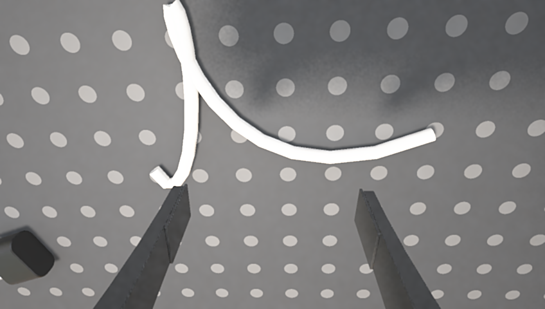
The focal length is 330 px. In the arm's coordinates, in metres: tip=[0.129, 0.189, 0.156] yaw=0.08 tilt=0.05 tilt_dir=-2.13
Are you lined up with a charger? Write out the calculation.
Charger: at (24, 258)
Going straight down, the gripper lands at: (278, 121)
Offset right in the picture ≈ -0.152 m
Offset up in the picture ≈ -0.091 m
Picture right, in the arm's axes = (cos(yaw), sin(yaw)) = (cos(0.08), sin(0.08)) = (0.997, 0.080)
Picture up, in the arm's axes = (-sin(yaw), cos(yaw)) = (-0.080, 0.997)
Move = offset right × picture right + offset up × picture up = -0.152 × (0.997, 0.080) + (-0.091) × (-0.080, 0.997) = (-0.144, -0.103) m
Goal = tip + move = (0.129, 0.189) + (-0.144, -0.103) = (-0.015, 0.086) m
Length of the move = √((-0.144)² + (-0.103)²) = 0.177 m
Lined up (within 0.02 m)? 0.177 ≥ 0.02, so no
